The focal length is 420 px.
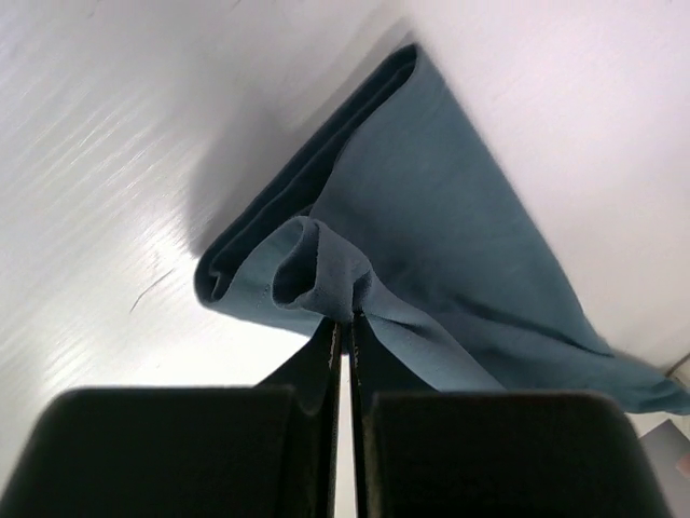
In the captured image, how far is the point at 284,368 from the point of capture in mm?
90

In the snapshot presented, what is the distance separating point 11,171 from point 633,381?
0.569 metres

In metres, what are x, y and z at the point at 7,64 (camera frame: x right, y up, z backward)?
(-0.109, 0.063, -0.133)

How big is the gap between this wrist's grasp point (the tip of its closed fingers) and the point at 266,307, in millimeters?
81

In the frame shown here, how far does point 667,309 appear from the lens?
0.443 meters

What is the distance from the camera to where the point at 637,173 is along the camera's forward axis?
284mm

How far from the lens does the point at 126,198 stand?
17.2 cm

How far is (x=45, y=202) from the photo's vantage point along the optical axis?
0.531 feet

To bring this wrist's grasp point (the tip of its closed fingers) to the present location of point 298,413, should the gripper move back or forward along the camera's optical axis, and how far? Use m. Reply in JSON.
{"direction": "back", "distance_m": 0.110}

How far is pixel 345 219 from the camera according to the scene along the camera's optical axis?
21.0 centimetres

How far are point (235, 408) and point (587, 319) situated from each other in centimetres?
39.6

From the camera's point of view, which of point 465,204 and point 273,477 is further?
point 465,204

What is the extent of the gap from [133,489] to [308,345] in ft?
0.246

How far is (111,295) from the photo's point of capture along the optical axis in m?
0.196

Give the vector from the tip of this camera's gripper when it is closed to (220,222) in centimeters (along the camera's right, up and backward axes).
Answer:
(-5.8, 3.6, -4.7)

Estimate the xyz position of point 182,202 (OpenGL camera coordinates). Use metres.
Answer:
(-0.072, 0.026, -0.183)

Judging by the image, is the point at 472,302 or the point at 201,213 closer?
the point at 201,213

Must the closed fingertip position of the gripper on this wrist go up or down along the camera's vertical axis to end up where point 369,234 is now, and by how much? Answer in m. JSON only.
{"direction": "up", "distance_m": 0.032}

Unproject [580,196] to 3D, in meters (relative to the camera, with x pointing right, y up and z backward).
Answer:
(0.155, 0.043, -0.276)

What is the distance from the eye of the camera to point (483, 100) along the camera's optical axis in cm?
20.5

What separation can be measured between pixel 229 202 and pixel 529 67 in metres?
0.159

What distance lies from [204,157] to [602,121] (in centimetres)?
22.3

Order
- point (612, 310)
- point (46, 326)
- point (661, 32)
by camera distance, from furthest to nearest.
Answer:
point (612, 310), point (661, 32), point (46, 326)

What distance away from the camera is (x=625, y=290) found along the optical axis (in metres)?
0.383

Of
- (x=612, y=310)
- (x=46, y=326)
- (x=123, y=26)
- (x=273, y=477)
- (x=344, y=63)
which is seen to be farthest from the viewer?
(x=612, y=310)

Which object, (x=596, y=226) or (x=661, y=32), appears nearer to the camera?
(x=661, y=32)

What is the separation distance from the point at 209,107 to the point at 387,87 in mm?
76
